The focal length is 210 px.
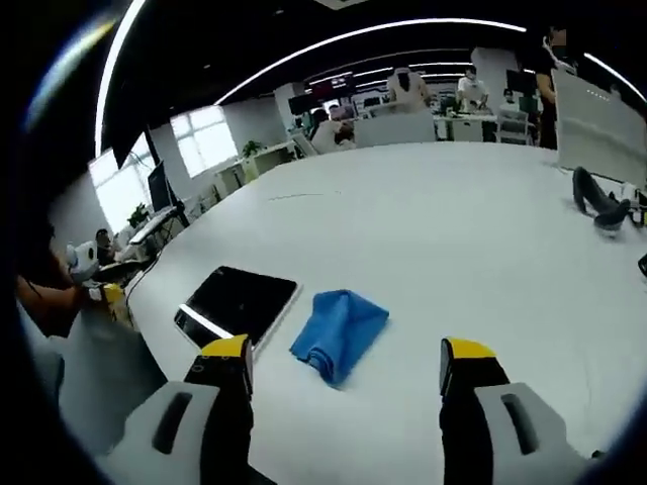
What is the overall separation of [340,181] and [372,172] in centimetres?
11.3

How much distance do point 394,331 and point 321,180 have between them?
0.62m

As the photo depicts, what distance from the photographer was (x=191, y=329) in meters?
0.26

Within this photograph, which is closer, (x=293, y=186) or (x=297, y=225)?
(x=297, y=225)

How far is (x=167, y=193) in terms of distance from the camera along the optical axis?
764mm

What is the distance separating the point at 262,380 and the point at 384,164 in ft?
2.42

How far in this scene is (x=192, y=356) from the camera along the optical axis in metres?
0.23

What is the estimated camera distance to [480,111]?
2.49 metres

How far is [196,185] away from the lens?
13.622 feet

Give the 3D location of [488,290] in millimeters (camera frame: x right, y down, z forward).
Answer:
(184, 54, 201)

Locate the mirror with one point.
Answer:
(234, 303)

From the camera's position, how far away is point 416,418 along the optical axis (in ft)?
0.40

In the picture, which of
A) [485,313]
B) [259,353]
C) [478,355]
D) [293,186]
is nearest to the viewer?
[478,355]

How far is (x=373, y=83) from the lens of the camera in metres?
3.92

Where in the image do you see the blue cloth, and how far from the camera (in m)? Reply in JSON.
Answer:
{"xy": [340, 333], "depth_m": 0.189}

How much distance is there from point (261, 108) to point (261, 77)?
48.82 inches

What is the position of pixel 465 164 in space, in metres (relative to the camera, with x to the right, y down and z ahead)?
(0.425, -0.264, 0.557)

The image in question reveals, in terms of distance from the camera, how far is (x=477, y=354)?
7.4cm

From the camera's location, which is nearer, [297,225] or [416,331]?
[416,331]
